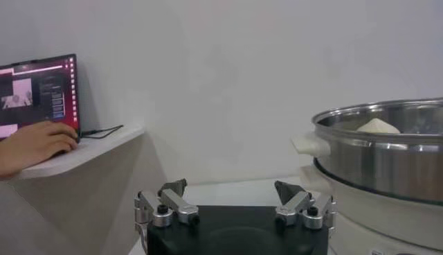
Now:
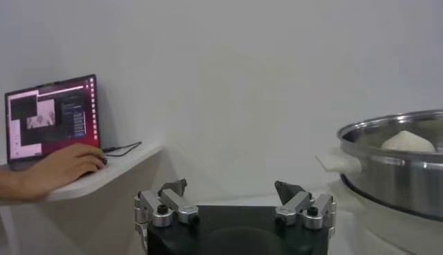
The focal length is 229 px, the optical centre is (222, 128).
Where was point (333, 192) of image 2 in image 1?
[306, 175]
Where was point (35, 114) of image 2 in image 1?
[11, 94]
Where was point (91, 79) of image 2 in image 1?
[71, 59]
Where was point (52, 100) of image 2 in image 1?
[29, 80]
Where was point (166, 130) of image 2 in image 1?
[149, 114]
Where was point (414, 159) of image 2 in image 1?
[378, 140]
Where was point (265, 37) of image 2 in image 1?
[250, 22]
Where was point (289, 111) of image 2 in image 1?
[272, 99]
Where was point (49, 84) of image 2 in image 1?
[26, 62]
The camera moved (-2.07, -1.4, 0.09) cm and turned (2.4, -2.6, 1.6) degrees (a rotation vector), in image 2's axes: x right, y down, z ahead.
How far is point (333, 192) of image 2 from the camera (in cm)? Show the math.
In image 1: (306, 175)
Lens distortion: small
Without the rotation = (306, 175) rotated by (-2.4, 2.6, -1.6) degrees = (320, 183)
Shift in x = 320 - 333 = -13 px
Pixels from centre = 320 - 222 = 98 px
Depth = (focal length * move right - pixels from centre * move ahead) / shift = (229 * (-2.07) - 98 * 0.09) / (-13) = (-474.03 - 8.82) / (-13) = -482.85 / (-13) = 37.1 cm
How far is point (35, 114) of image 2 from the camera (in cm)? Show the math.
In image 1: (11, 94)
Lens distortion: small
Without the rotation = (11, 94) rotated by (-2.4, 2.6, -1.6) degrees = (30, 110)
Shift in x = 30 - 35 = -5 px, too small to triangulate
Depth: about 75.3 cm
